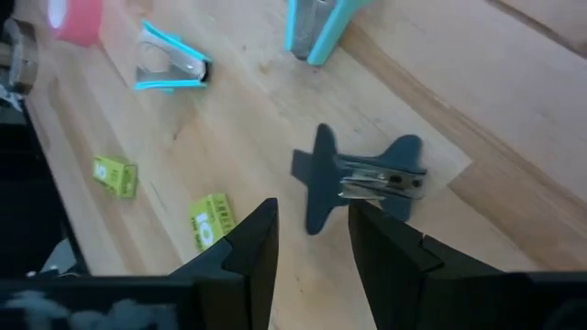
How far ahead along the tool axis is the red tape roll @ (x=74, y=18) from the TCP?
201 mm
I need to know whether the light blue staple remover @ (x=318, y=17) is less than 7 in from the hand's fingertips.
yes
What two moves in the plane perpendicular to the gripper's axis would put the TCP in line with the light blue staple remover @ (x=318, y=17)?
1 mm right / 70 mm up
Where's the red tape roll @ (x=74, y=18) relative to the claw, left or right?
left
